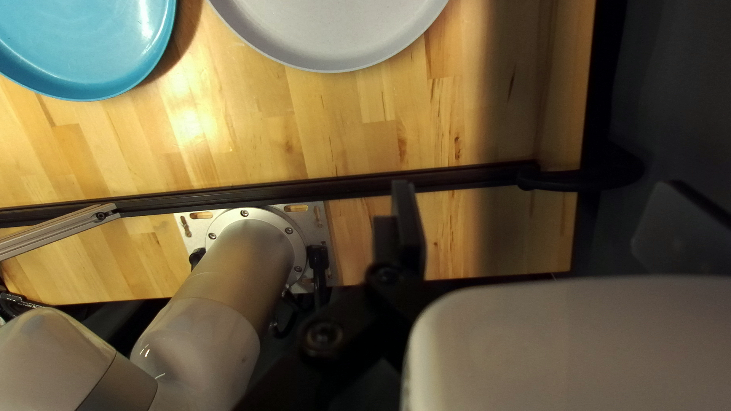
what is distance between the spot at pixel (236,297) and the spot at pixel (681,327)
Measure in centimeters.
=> 34.1 cm
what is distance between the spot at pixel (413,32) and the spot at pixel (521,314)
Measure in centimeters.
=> 34.8 cm
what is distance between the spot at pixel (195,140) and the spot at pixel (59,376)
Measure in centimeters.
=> 28.3 cm
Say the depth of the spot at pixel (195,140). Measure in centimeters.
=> 45.3 cm
